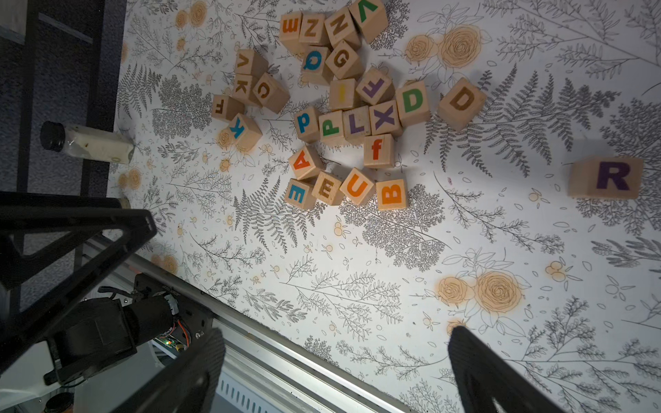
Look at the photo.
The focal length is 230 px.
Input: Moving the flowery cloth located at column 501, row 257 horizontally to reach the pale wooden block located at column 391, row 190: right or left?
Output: Left.
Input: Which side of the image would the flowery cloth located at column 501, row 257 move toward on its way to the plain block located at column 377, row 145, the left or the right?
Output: Left.
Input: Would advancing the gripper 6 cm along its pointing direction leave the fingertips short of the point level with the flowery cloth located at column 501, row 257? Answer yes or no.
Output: Yes.
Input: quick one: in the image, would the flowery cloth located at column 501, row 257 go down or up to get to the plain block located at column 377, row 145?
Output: Up.
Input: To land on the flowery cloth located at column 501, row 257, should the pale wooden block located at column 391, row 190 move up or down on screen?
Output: Down.
